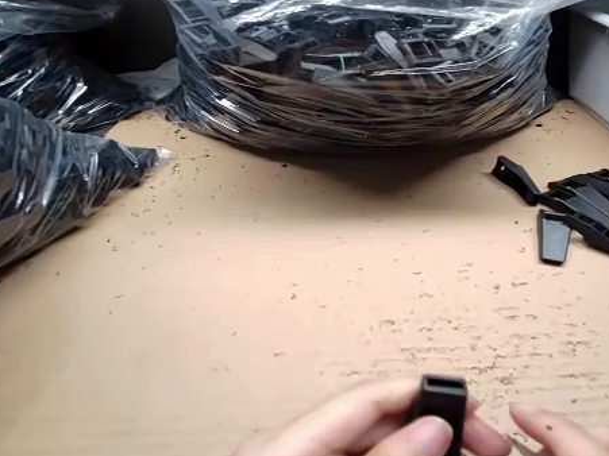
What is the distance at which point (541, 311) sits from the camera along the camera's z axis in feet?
0.713

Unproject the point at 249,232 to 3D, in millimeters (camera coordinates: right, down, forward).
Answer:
(-34, 3, 292)

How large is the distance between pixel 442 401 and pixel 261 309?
12.7cm

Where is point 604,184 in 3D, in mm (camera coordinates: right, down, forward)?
(218, -41, 280)

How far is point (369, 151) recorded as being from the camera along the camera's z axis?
0.353m

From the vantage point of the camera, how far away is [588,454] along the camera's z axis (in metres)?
0.114

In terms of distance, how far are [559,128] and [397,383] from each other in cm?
36.2

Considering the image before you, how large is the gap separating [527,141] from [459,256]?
0.190 meters

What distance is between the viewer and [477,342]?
210mm

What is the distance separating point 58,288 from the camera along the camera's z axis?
0.271 meters

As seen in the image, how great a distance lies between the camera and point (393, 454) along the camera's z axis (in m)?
0.131

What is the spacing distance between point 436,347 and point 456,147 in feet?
0.743

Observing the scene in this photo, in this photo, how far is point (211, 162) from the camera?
368 millimetres

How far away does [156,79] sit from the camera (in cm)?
48.3

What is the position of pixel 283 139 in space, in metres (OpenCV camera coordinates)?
(-0.015, -0.089, 0.324)

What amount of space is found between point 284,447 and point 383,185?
0.238 metres

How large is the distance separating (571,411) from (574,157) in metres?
0.257

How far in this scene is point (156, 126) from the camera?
428 millimetres
